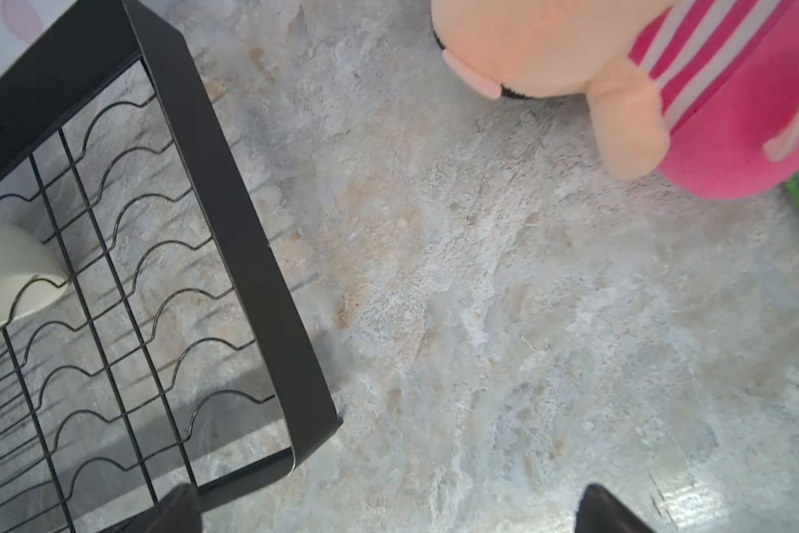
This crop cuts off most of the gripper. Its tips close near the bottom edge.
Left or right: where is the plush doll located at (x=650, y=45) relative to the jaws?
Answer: Right.
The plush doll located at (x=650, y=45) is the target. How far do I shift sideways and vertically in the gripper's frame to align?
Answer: Right 4.0 in and up 3.7 in.
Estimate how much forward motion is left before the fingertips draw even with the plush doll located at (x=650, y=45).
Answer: 4.8 in.
